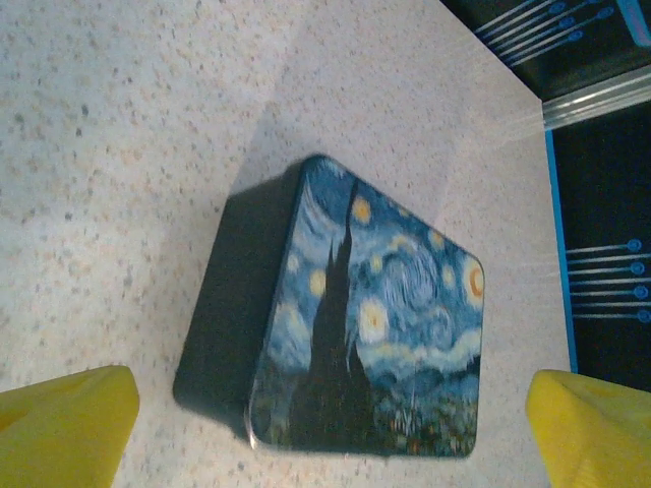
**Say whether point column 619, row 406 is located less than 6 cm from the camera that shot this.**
no

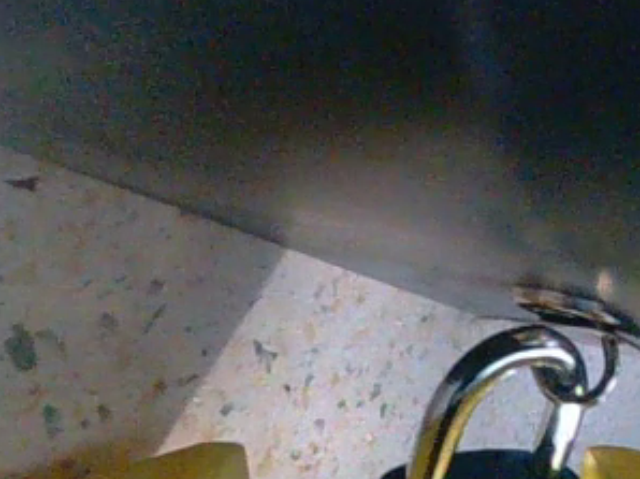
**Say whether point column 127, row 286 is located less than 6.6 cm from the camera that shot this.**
no

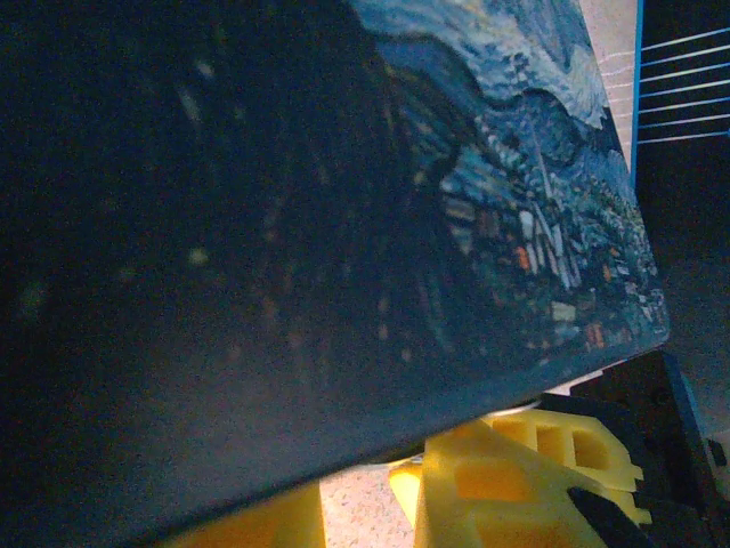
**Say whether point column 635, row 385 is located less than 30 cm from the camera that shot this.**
yes

